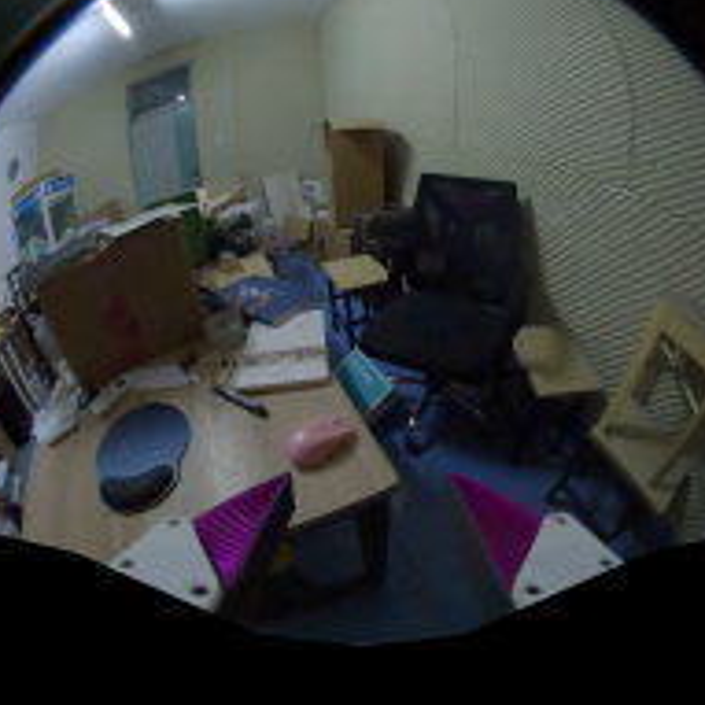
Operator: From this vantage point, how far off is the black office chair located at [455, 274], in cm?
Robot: approximately 136.9 centimetres
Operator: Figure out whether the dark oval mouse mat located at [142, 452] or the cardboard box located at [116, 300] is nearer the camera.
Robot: the dark oval mouse mat
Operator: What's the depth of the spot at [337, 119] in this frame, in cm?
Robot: approximately 168.8 centimetres
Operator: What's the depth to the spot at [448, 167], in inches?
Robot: approximately 62.0 inches
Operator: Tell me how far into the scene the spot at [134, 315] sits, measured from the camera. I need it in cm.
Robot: approximately 62.2 centimetres
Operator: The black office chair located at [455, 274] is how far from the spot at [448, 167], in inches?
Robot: approximately 29.4 inches
